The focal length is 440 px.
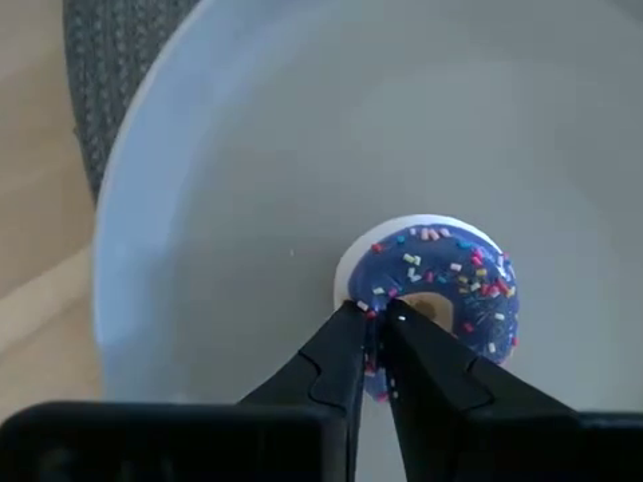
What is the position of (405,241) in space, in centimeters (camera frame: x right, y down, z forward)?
(2.0, 0.0, 10.5)

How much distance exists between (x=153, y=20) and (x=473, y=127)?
0.094 metres

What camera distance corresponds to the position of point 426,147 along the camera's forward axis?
12.6cm

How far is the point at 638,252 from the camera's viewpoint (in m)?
0.139

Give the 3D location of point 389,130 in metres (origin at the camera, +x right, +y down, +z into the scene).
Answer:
(0.019, -0.032, 0.124)

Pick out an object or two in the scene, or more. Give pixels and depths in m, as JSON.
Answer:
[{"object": "round grey plate", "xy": [225, 201], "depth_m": 0.116}, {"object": "tiny purple sprinkled donut", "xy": [440, 288], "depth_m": 0.106}]

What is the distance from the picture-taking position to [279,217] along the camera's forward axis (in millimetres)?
120

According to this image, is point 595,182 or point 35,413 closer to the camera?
point 35,413

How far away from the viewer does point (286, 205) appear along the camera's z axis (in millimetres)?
121

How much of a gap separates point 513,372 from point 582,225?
0.168 ft

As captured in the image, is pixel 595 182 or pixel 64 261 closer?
pixel 64 261

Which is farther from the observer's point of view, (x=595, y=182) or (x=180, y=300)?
(x=595, y=182)

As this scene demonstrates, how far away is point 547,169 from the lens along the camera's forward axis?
5.23 inches

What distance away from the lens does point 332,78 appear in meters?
0.119

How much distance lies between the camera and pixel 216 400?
11.8 centimetres

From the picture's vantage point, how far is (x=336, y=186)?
0.402 ft

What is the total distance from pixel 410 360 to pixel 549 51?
11.0 centimetres

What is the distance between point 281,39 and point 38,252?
85mm
